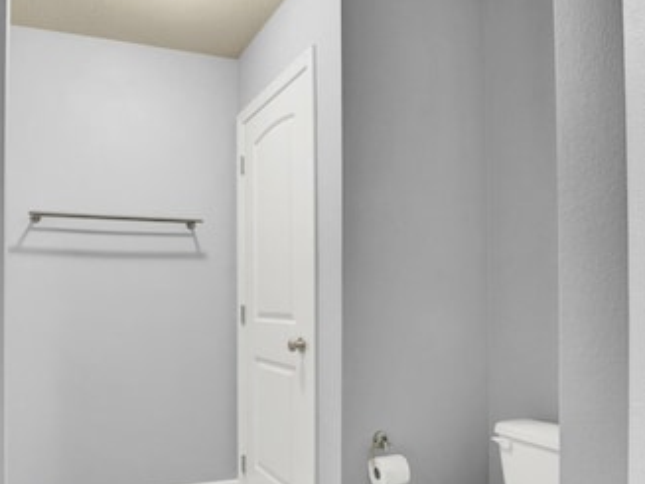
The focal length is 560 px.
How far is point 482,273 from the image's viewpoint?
2320mm

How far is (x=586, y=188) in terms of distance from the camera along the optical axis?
45.1 inches

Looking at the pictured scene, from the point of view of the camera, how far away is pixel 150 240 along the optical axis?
9.23 ft

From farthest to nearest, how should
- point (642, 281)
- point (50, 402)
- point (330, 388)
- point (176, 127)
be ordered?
point (176, 127), point (50, 402), point (330, 388), point (642, 281)

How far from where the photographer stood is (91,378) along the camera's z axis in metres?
2.59

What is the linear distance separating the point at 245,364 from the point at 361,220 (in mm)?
1172

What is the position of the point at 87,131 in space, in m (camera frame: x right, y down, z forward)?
(-1.18, -0.55, 2.73)

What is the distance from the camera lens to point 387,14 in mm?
2216

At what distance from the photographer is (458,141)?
232 centimetres

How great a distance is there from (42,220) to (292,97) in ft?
4.32

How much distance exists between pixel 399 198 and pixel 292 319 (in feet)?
2.16

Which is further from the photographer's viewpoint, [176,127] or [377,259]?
[176,127]

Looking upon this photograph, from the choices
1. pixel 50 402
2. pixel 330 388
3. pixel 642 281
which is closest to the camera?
pixel 642 281

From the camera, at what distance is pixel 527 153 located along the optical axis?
7.17 ft

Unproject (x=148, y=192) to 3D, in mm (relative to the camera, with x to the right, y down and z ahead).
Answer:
(-909, -255, 2846)

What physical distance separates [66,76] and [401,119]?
1.68 metres

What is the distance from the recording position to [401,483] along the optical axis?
1.94 meters

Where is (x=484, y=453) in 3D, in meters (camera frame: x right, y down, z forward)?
(0.61, 0.82, 2.23)

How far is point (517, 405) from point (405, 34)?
1417mm

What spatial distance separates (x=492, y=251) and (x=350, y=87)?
2.75 feet

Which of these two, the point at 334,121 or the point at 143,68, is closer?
the point at 334,121

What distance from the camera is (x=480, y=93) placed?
7.81ft

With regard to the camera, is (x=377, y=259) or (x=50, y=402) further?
(x=50, y=402)
